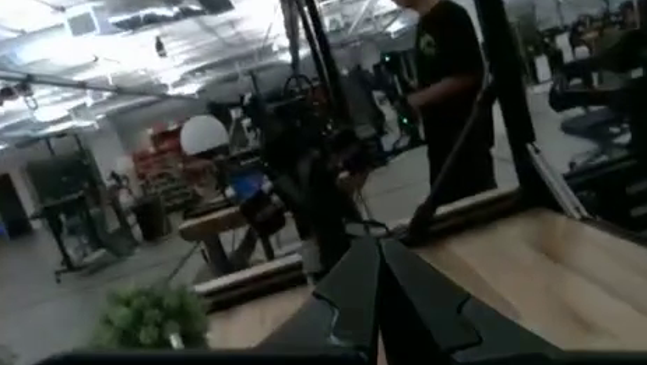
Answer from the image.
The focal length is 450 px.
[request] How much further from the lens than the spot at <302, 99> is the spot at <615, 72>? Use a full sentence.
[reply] The depth offset of the spot at <615, 72> relative to the spot at <302, 99> is 6.5 inches.
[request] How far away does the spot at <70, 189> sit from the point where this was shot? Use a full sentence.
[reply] The depth of the spot at <70, 189> is 184.2 inches.
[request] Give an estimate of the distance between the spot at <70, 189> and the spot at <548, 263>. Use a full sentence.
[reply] The estimated distance from the spot at <548, 263> to the spot at <70, 189> is 196.9 inches.
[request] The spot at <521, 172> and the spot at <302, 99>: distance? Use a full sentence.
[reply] Measured in 3D, the distance from the spot at <521, 172> to the spot at <302, 99> is 15.9 inches.
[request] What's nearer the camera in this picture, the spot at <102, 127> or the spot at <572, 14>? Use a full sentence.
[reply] Of the spot at <572, 14> and the spot at <102, 127>, the one nearer the lens is the spot at <572, 14>.
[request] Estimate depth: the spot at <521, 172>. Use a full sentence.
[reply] The estimated depth of the spot at <521, 172> from the camera is 30.3 inches.
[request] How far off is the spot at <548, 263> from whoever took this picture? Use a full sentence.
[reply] The spot at <548, 263> appears at a camera distance of 22.3 inches.
